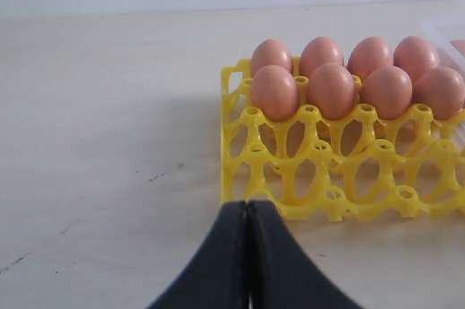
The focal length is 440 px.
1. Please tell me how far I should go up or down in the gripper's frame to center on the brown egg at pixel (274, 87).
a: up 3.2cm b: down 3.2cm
b
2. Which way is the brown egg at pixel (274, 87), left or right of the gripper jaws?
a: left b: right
b
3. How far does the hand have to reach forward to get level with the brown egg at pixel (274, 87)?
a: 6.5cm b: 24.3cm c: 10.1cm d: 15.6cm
b
